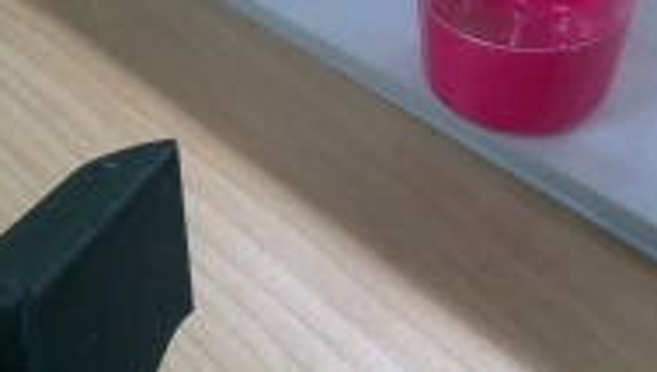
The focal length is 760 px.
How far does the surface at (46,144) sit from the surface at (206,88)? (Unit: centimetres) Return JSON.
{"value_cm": 5.7}
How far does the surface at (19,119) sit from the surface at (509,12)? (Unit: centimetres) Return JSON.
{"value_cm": 18.2}
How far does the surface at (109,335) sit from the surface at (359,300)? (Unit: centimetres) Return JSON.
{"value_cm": 14.5}
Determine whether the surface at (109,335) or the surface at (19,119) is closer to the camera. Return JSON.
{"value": "surface at (109,335)"}
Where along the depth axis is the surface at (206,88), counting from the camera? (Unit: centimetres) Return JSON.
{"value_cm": 28.1}
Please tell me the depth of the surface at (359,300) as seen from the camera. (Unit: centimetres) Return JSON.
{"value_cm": 22.1}
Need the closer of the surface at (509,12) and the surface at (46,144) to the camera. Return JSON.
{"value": "surface at (509,12)"}
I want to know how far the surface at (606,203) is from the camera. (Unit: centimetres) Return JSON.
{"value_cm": 21.3}
